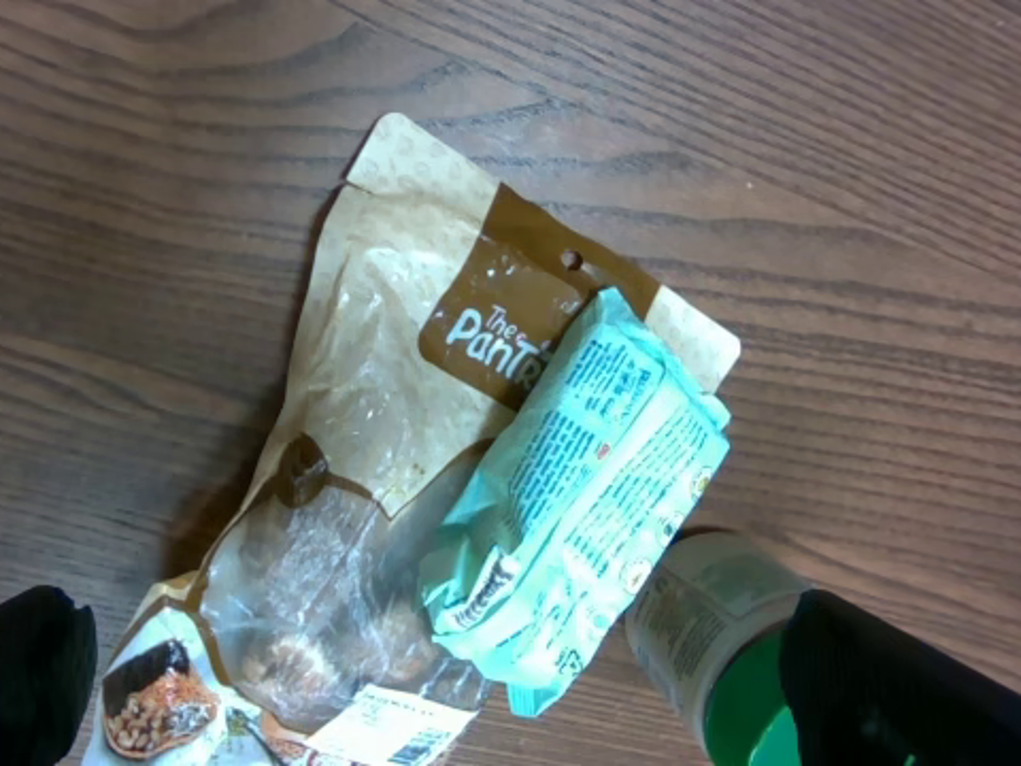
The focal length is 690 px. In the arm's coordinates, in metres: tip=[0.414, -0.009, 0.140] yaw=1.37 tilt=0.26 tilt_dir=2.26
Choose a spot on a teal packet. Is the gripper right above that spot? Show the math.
Teal packet: at (573, 507)
Spot straight below the gripper: (345, 399)
Offset right in the image ≈ 0.069 m
Offset up in the image ≈ -0.034 m
Image right, in the arm's axes = (cos(yaw), sin(yaw)) = (cos(1.37), sin(1.37)) = (0.199, 0.980)
Image up, in the arm's axes = (-sin(yaw), cos(yaw)) = (-0.980, 0.199)
Move = offset right · image right + offset up · image up = 0.069 · (0.199, 0.980) + (-0.034) · (-0.980, 0.199) = (0.047, 0.061) m
New position = tip + move = (0.414, -0.009) + (0.047, 0.061) = (0.461, 0.052) m
Distance to move = √(0.047² + 0.061²) = 0.077 m
Lined up (within 0.02 m)? 0.077 ≥ 0.02, so no
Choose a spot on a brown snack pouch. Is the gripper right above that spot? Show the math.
Brown snack pouch: at (456, 277)
Spot straight below the gripper: (345, 399)
Offset right in the image ≈ 0.036 m
Offset up in the image ≈ 0.035 m
Image right, in the arm's axes = (cos(yaw), sin(yaw)) = (cos(1.37), sin(1.37)) = (0.199, 0.980)
Image up, in the arm's axes = (-sin(yaw), cos(yaw)) = (-0.980, 0.199)
Move = offset right · image right + offset up · image up = 0.036 · (0.199, 0.980) + 0.035 · (-0.980, 0.199) = (-0.027, 0.042) m
New position = tip + move = (0.414, -0.009) + (-0.027, 0.042) = (0.387, 0.033) m
Distance to move = √((-0.027)² + 0.042²) = 0.050 m
Lined up (within 0.02 m)? 0.050 ≥ 0.02, so no
